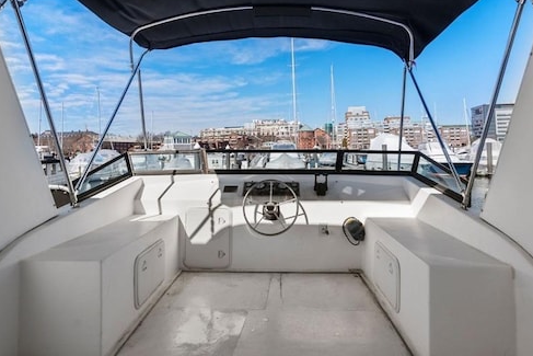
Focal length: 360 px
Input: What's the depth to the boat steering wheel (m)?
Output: 2.47 meters
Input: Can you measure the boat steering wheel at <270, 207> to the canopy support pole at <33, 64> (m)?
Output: 1.59 meters
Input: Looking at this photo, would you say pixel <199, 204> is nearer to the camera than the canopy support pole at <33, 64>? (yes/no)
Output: No
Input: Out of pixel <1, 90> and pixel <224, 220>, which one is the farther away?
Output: Pixel <224, 220>
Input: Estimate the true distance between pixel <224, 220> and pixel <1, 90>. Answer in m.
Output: 1.53 meters
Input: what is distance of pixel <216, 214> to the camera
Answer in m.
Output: 2.58 meters
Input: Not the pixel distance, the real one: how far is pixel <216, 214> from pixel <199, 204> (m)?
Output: 0.14 meters
